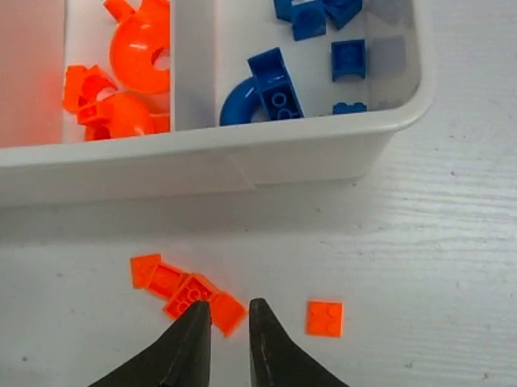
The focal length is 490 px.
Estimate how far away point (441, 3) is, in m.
0.236
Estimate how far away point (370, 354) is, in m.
0.226
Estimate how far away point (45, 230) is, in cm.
26.7
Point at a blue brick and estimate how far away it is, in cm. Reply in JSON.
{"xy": [341, 1], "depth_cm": 23.3}
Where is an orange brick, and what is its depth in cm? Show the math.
Position in the image: (325, 314)
Edge pixels: (323, 335), (326, 301)
Size in pixels = sqrt((326 - 323)^2 + (335 - 301)^2) = 34 px
Physical size ≈ 1.6 cm
Depth = focal length * physical size / size in pixels = 490 * 1.6 / 34 = 23.1 cm
